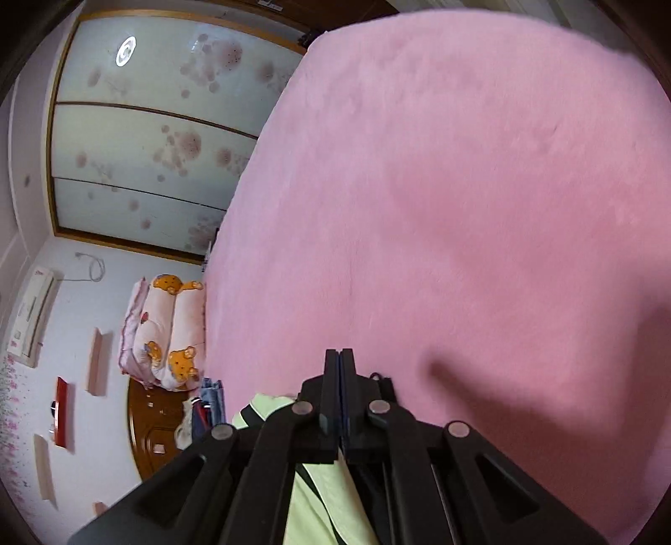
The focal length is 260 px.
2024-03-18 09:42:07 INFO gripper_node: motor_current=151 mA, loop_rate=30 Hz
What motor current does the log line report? The log line reports a motor current of 151 mA.
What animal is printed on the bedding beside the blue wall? The wall beside the bedding is white, not blue, and the print shows orange bears.
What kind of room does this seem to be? It looks like a bedroom.
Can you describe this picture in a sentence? A black gripper is held over a large, soft pink surface in a room that appears turned sideways, with bear-patterned bedding, a wardrobe with frosted panels and wall shelves in the background.
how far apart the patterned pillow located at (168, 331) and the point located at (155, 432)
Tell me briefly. Estimated: 73.0 cm.
